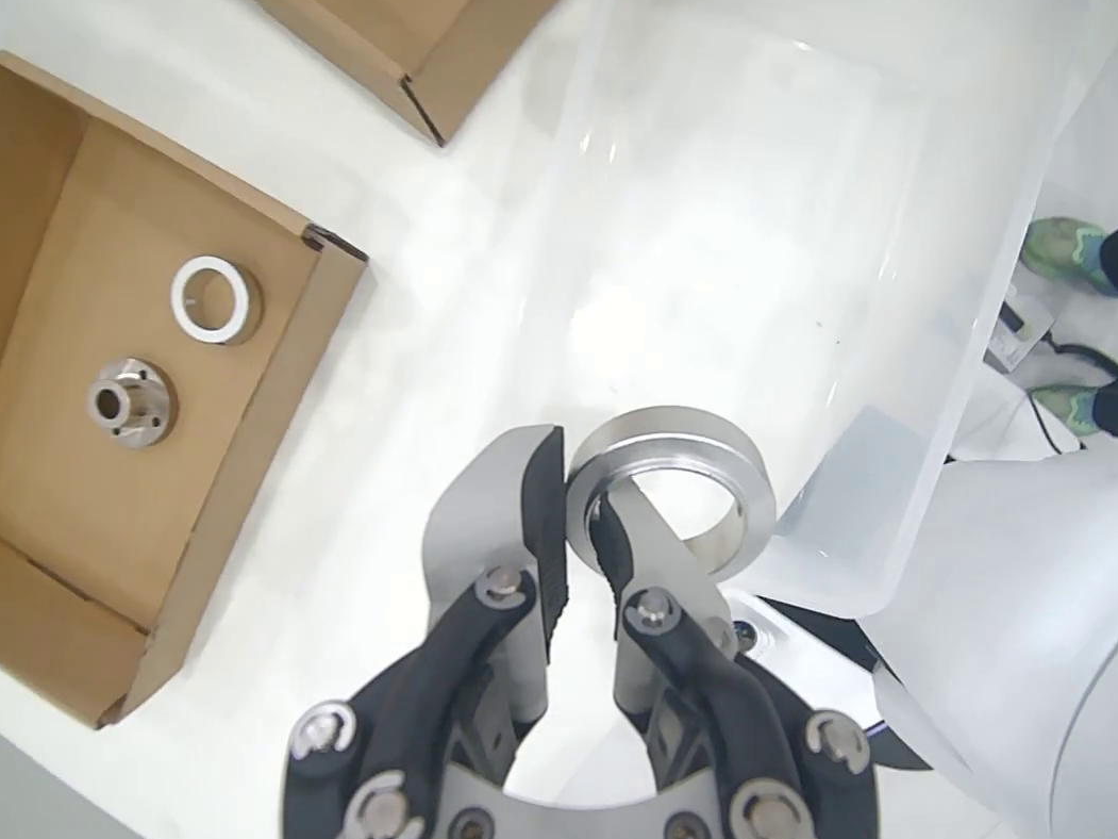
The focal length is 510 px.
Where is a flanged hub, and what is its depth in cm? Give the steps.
Location: (131, 404)
Opposite edges: (97, 378), (169, 426)
Size in pixels = sqrt((169 - 97)**2 + (426 - 378)**2) = 87 px
Real size ~ 4.8 cm
Depth = focal length * real size / size in pixels = 510 * 4.8 / 87 = 28.1 cm
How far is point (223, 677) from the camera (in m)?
0.350
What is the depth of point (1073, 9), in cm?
18.1
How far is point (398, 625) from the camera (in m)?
0.340
